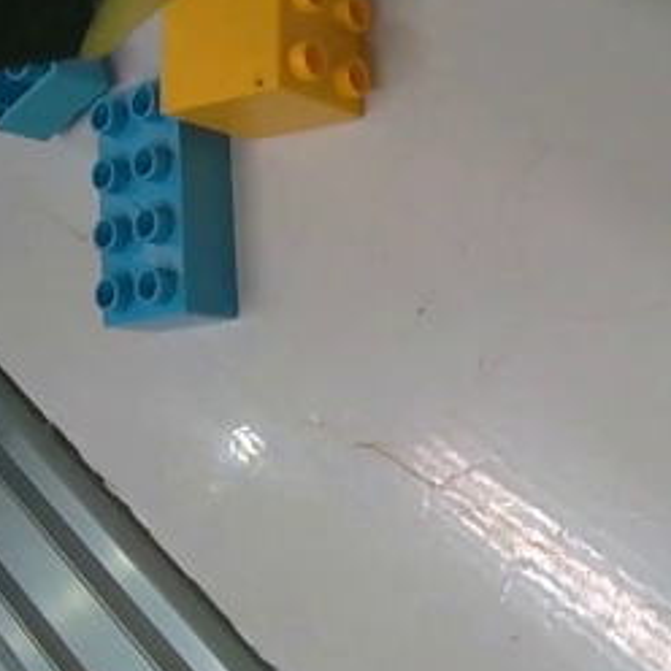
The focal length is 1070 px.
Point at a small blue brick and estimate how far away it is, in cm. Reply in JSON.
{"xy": [166, 185], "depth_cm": 27.5}
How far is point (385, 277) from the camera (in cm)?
25.9
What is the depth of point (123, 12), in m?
0.166
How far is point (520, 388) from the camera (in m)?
0.238
